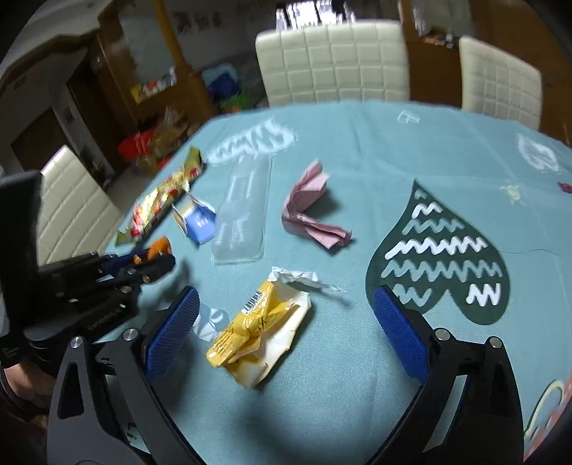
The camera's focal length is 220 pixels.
I'm trying to tell which is farther from the camera, the spot at pixel (158,323) or the spot at pixel (379,54).

I think the spot at pixel (379,54).

Estimate, in the real 3D scene, the distance from the spot at pixel (379,54) to the spot at pixel (108,149). Answer in centimetres. No need to be exact.

approx 376 centimetres

which of the spot at pixel (216,90) and the spot at pixel (200,87) does the camera see from farther away

That's the spot at pixel (216,90).

How far does the spot at pixel (108,149) lie from the point of view of this shot (centimetres)? No need to be exact.

I'd say 246 centimetres.

